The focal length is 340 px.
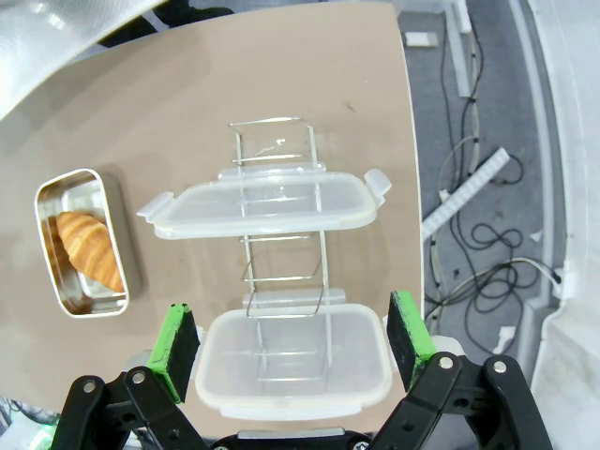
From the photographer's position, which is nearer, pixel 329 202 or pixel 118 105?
pixel 329 202

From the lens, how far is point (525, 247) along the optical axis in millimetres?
1283

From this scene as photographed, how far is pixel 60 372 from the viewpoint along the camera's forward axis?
470 millimetres

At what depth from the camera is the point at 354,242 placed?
403 millimetres

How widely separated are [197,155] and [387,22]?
0.943 feet

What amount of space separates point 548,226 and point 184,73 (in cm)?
153.8

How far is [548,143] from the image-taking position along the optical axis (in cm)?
118.3

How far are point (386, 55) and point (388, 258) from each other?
9.72 inches

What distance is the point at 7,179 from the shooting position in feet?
1.36

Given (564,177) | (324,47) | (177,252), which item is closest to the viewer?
(324,47)

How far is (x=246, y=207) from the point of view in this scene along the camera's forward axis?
292mm

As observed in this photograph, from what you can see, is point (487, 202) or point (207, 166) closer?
point (207, 166)

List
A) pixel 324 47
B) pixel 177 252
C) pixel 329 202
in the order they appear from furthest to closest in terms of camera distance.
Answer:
pixel 177 252, pixel 324 47, pixel 329 202

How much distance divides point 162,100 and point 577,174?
1462 millimetres

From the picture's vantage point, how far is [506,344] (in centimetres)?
135.2

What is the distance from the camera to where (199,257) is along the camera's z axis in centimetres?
41.7

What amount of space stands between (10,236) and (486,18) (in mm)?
1736

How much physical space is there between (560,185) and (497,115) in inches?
16.50

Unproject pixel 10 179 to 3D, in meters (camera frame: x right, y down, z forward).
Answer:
(-0.479, -0.088, 0.413)

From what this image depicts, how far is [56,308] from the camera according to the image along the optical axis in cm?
44.6

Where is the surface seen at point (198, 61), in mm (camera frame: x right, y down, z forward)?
(-126, -212, 375)

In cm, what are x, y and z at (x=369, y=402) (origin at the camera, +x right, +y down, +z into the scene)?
(6.2, 15.2, 27.4)

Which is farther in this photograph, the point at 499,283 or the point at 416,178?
the point at 499,283
